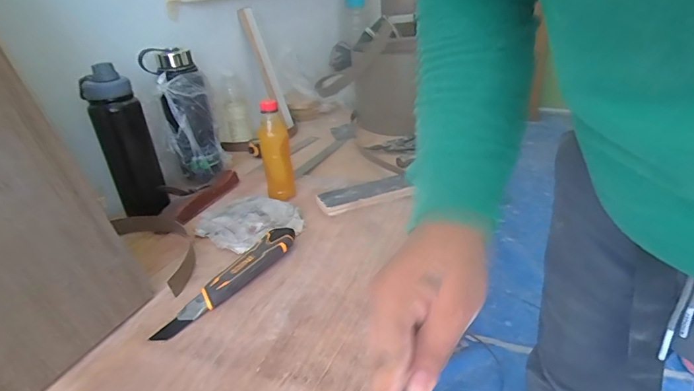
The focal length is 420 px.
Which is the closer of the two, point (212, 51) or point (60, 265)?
point (60, 265)

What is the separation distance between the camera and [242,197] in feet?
2.578

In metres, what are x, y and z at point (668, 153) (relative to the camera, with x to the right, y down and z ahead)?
(0.158, -0.020, 0.205)

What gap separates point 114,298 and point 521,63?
50.5cm

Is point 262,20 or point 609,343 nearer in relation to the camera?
point 609,343

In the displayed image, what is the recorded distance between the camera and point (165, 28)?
103.2 centimetres

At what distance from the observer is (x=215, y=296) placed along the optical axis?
1.730ft

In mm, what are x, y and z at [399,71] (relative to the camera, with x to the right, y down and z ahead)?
(140, -330, 1136)

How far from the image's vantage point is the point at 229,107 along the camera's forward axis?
40.71 inches

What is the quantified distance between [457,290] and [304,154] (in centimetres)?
80.8

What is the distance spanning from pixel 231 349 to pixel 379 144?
2.099 feet

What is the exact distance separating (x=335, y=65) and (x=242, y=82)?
1.771ft

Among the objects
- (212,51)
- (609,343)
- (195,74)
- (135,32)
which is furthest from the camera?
(212,51)

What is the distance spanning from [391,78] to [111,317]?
878mm

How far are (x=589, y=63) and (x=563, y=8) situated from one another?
3.3cm

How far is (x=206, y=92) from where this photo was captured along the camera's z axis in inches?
32.39

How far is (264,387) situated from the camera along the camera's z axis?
0.413 meters

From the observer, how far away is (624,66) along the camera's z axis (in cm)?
20.7

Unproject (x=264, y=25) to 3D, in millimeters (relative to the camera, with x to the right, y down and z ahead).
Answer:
(-217, -449, 1134)

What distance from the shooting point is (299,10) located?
1.359 metres

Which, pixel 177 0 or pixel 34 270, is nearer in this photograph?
pixel 34 270

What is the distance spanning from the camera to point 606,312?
495 millimetres

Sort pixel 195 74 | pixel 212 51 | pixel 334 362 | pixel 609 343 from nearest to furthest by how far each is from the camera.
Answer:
pixel 334 362 < pixel 609 343 < pixel 195 74 < pixel 212 51
